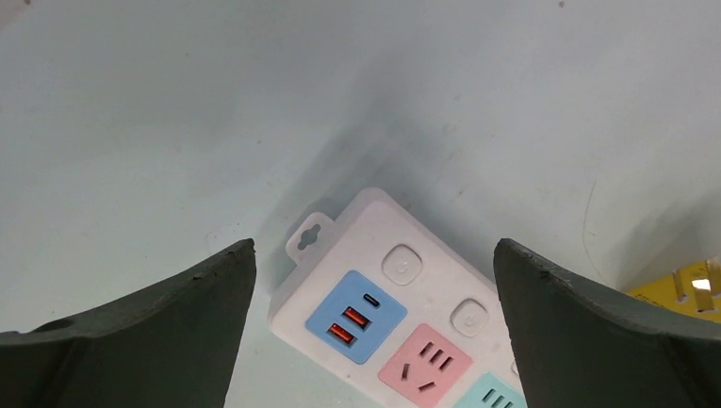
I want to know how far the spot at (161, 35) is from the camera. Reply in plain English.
Depth: 7 inches.
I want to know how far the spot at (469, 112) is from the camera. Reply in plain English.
Depth: 8 inches.
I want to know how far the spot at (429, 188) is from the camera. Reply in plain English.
Depth: 8 inches.
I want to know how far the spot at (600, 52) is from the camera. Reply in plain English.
Depth: 8 inches.
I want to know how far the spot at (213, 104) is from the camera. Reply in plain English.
Depth: 7 inches.
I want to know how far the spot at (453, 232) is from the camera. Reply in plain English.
Depth: 8 inches.
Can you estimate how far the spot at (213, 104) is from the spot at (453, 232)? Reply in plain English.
Somewhere around 5 inches.
